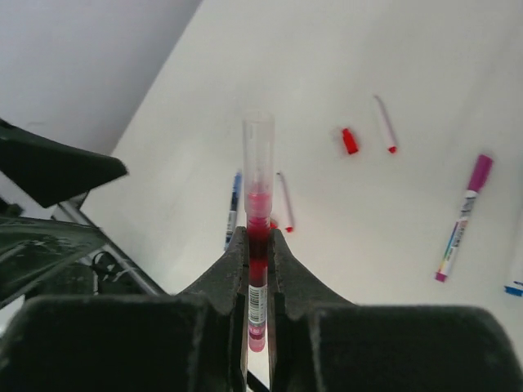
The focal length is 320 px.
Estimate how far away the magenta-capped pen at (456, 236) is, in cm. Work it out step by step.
Real size ≈ 13.8 cm
Edges: (441, 281), (486, 156)
Apparent size = √((486 − 441)² + (281 − 156)²) = 133 px
Distance from the camera = focal length × real size ÷ apparent size = 320 × 13.8 ÷ 133 = 33.2 cm
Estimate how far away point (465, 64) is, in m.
0.375
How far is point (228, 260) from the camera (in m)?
0.101
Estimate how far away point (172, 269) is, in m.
0.487
